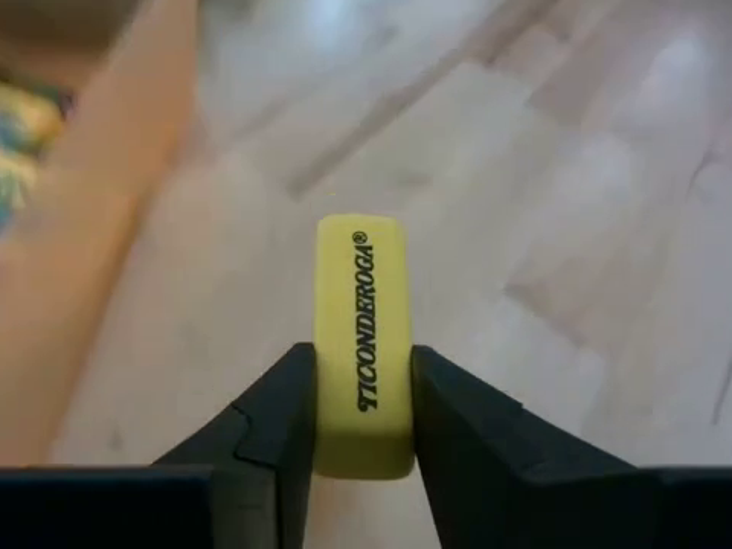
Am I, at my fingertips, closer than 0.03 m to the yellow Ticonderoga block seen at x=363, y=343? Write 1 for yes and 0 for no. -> 1
